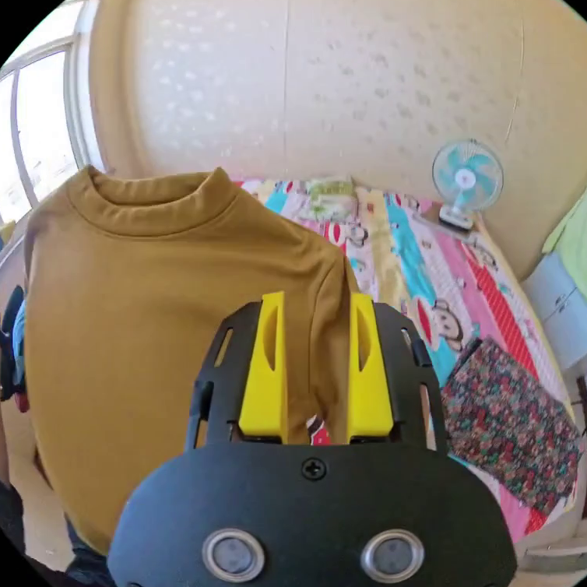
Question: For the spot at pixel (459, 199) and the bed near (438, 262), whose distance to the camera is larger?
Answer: The spot at pixel (459, 199)

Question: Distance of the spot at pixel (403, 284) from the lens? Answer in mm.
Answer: 743 millimeters

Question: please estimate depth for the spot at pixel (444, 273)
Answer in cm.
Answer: 77 centimeters

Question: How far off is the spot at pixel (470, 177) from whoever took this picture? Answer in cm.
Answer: 80 centimeters

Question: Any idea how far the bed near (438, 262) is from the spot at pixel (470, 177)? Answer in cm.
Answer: 55 centimeters

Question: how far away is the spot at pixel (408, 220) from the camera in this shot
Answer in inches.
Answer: 42 inches

